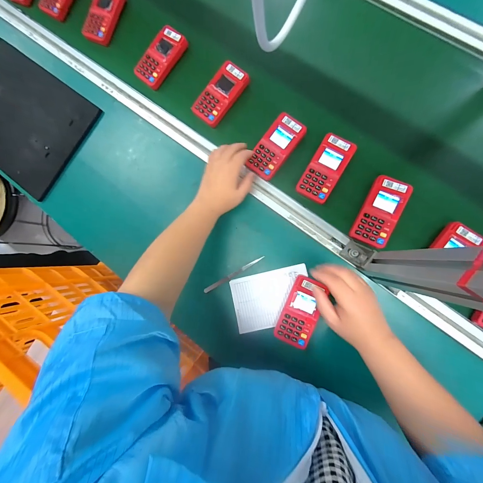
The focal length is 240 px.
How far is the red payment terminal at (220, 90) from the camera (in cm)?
49.4
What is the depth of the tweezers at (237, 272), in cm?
47.6
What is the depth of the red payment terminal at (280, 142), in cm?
46.8
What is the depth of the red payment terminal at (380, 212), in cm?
44.5
